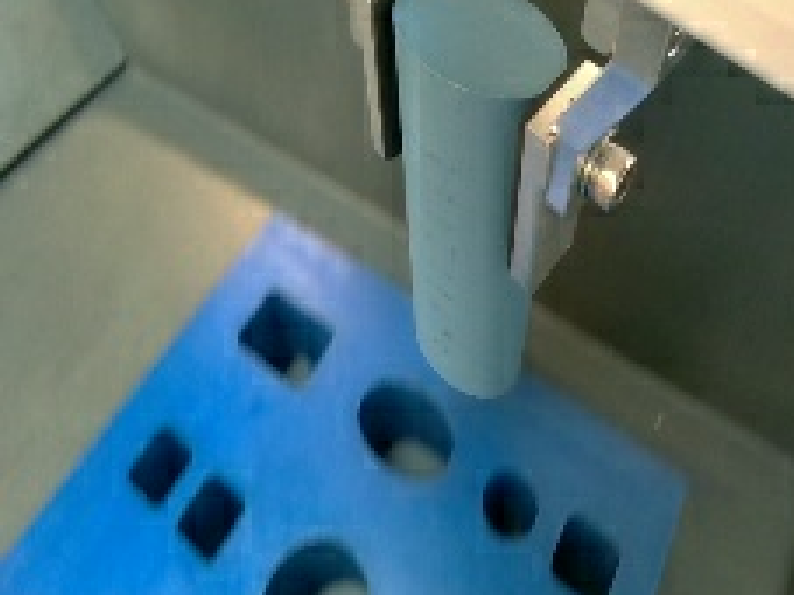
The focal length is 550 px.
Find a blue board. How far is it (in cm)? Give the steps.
Position in the image: (257, 470)
Edge pixels: (68, 484), (680, 484)
Size in pixels = 680 − 68 = 612 px
Real size ≈ 26.5 cm
Distance from the camera = focal length × real size / size in pixels = 550 × 26.5 / 612 = 23.8 cm
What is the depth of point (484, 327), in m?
0.155
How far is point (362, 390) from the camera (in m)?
0.254
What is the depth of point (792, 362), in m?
0.249
